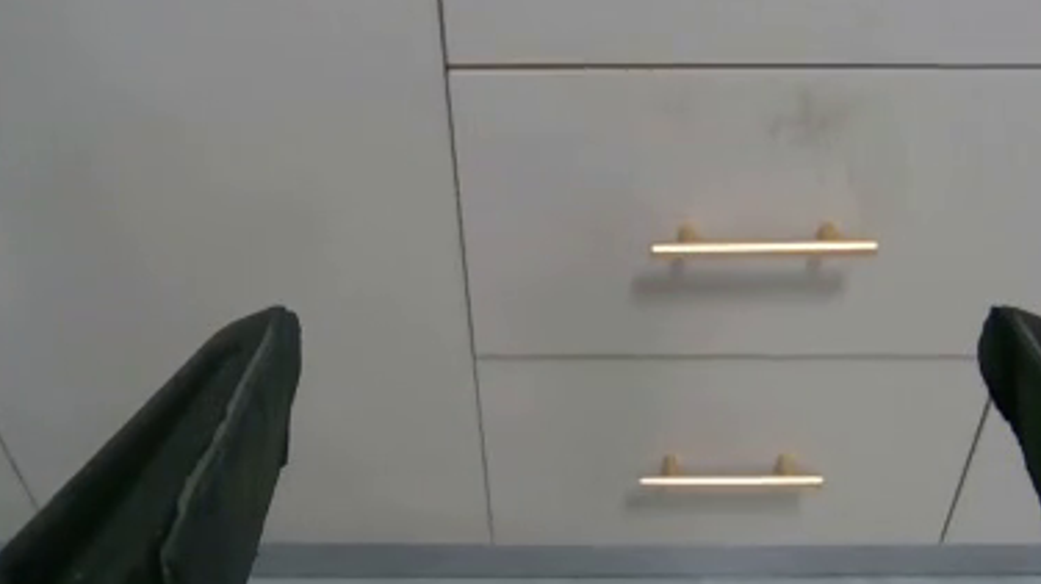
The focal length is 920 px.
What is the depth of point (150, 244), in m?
0.64
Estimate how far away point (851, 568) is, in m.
0.90
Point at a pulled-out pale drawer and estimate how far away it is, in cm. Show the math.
Location: (870, 422)
Opposite edges: (488, 452), (967, 452)
Size in pixels = 967 − 488 = 479 px
Real size ≈ 38.8 cm
Depth = focal length × real size ÷ size in pixels = 920 × 38.8 ÷ 479 = 74.5 cm
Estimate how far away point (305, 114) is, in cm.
57.4
